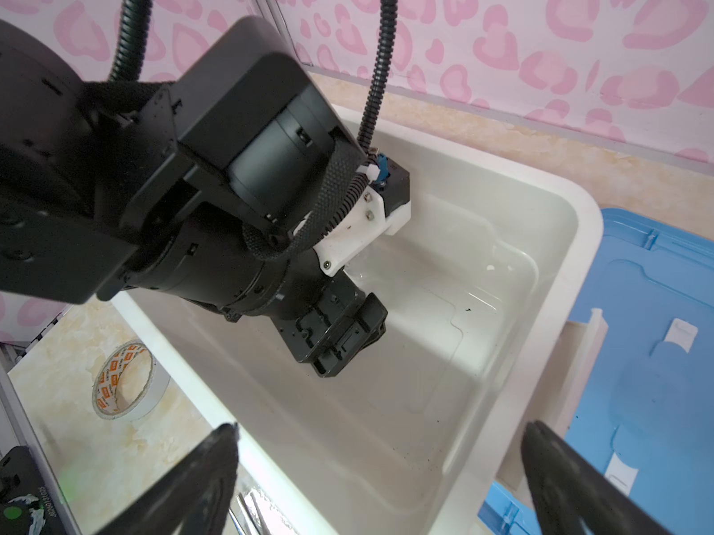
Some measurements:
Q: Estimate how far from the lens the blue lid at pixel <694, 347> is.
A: About 10.0 inches from the camera.
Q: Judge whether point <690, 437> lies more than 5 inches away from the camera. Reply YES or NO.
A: YES.
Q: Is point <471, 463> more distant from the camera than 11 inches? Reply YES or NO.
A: NO.
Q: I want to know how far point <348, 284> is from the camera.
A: It's about 8.4 inches away.
